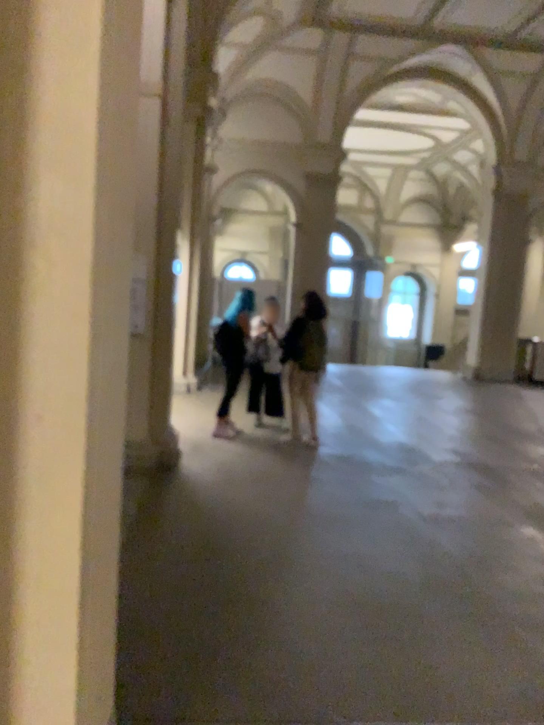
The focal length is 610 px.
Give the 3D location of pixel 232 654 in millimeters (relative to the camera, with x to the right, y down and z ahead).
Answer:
(-176, 1267, 2648)

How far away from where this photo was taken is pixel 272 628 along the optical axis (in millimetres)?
2877

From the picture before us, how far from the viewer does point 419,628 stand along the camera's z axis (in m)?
2.96

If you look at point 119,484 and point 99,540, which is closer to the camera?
point 99,540

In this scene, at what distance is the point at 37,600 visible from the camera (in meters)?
1.33

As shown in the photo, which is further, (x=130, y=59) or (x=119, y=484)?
(x=119, y=484)

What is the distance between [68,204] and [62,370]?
0.34 metres

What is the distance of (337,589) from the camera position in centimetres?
332

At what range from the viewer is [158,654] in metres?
2.62

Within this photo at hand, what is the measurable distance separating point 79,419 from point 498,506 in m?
4.30

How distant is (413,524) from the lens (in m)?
4.37

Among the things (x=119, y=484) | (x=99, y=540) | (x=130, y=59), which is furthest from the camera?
(x=119, y=484)

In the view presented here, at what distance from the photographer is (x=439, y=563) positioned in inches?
148

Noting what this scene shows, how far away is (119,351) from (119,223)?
0.35m

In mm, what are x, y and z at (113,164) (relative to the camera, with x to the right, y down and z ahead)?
(-368, -451, 1413)

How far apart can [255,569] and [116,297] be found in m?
2.34

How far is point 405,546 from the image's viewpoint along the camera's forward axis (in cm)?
397

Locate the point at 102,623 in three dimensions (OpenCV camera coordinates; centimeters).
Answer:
(-47, 72, 169)

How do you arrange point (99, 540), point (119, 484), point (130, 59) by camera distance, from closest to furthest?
point (130, 59)
point (99, 540)
point (119, 484)

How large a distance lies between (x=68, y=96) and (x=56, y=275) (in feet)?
1.16

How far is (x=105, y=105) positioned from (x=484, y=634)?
2.85m

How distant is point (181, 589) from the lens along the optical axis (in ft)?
10.5
